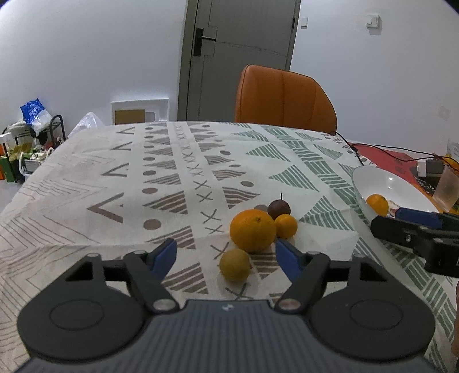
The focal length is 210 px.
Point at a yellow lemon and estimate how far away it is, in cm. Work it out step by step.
Pixel: (235, 265)
Opposite edges: (219, 269), (250, 263)
Apparent size = sqrt((250 - 219)^2 + (269 - 263)^2) = 32 px
True size ≈ 2.5 cm
Distance from the camera = focal length * true size / apparent size = 210 * 2.5 / 32 = 16.4 cm
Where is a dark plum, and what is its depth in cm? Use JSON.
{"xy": [279, 209], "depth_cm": 22.9}
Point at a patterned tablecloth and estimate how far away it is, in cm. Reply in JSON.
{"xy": [120, 184], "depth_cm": 25.0}
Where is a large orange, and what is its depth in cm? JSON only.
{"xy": [252, 234], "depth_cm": 18.1}
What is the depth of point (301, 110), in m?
0.800
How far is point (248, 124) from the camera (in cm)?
50.7
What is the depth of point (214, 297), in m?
0.154
